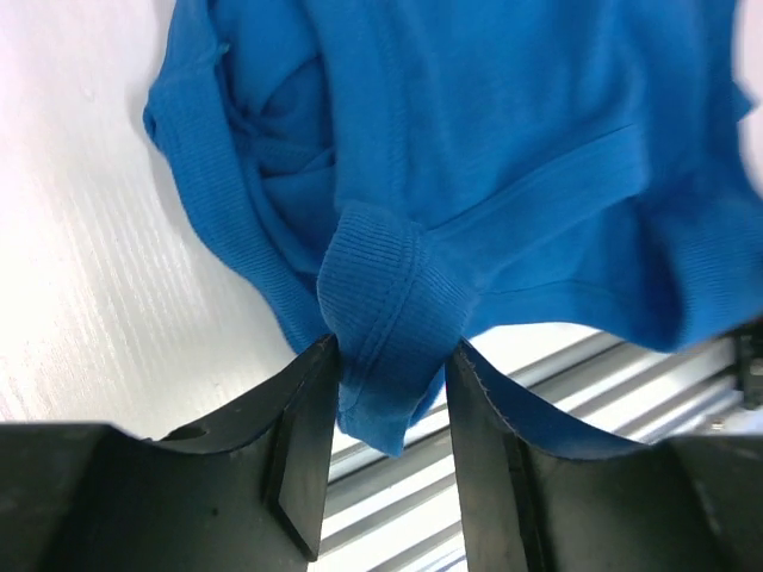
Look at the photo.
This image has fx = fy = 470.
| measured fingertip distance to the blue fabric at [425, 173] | 6 cm |
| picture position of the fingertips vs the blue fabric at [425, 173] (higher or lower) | lower |
